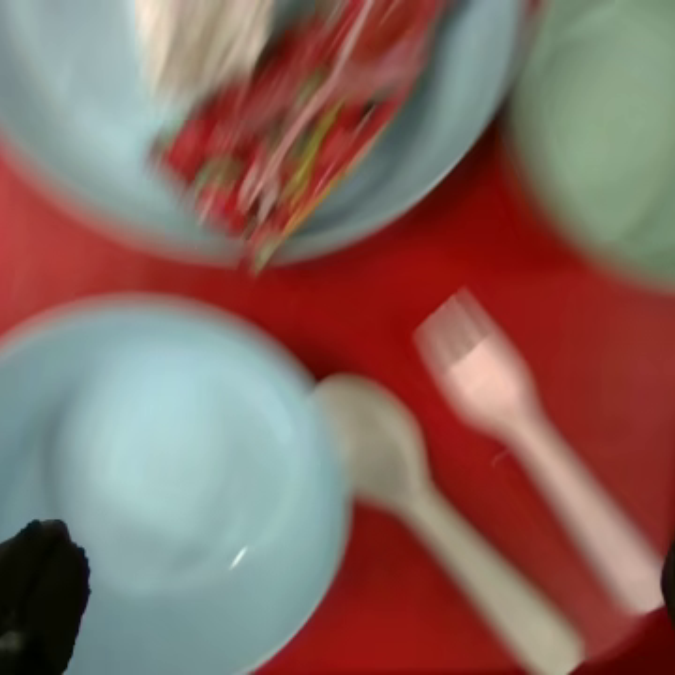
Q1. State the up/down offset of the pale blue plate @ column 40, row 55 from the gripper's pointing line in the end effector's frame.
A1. Up: 69 millimetres

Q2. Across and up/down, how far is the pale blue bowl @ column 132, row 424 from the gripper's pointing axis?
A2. Left: 86 millimetres, down: 50 millimetres

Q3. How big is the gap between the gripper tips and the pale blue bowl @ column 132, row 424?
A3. 147 millimetres

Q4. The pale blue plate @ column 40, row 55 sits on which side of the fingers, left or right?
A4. Left

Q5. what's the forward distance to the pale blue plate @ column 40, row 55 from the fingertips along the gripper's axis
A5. 149 millimetres

